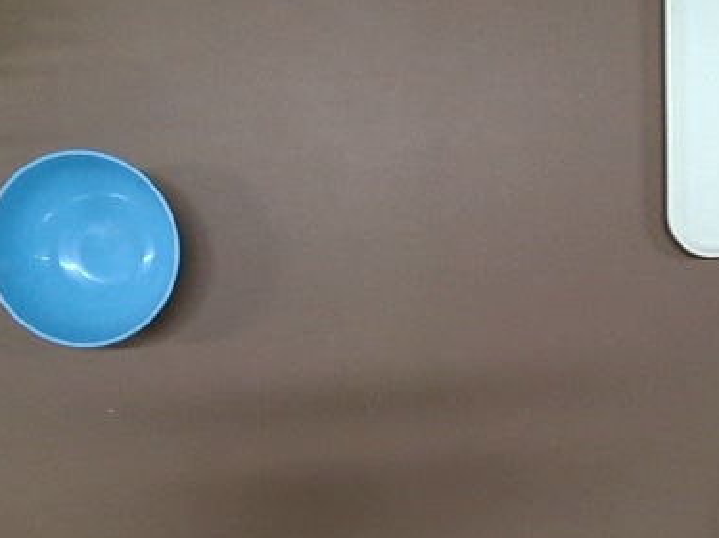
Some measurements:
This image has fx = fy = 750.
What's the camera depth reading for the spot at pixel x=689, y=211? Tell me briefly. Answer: From the viewpoint of this photo, the spot at pixel x=689, y=211 is 0.554m away.
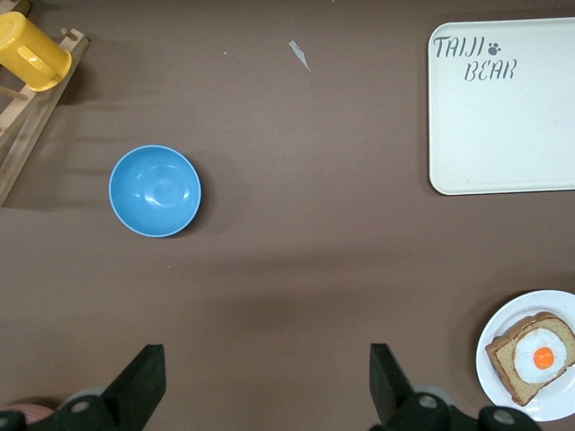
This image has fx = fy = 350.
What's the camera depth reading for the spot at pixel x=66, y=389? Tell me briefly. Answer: From the viewpoint of this photo, the spot at pixel x=66, y=389 is 0.583m away.
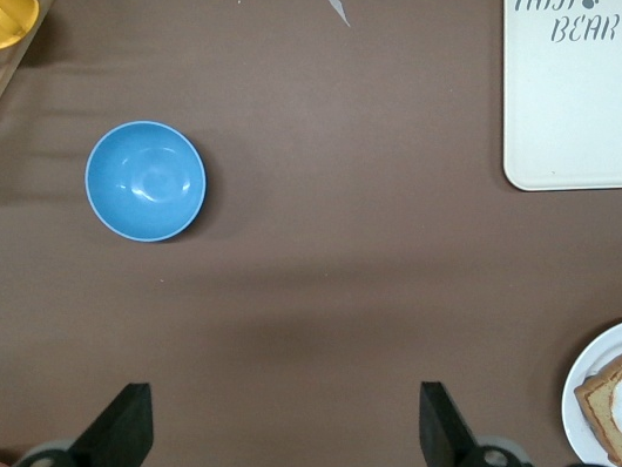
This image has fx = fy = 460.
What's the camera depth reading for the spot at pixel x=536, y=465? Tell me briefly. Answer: From the viewpoint of this photo, the spot at pixel x=536, y=465 is 0.596m away.
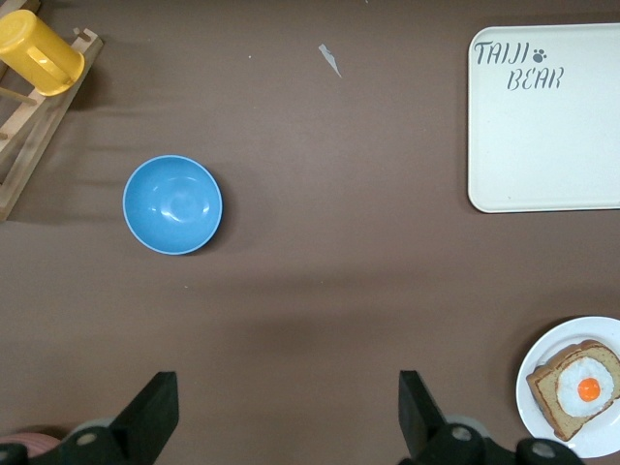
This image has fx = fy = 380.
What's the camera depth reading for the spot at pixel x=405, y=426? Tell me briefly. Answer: From the viewpoint of this photo, the spot at pixel x=405, y=426 is 0.137m away.
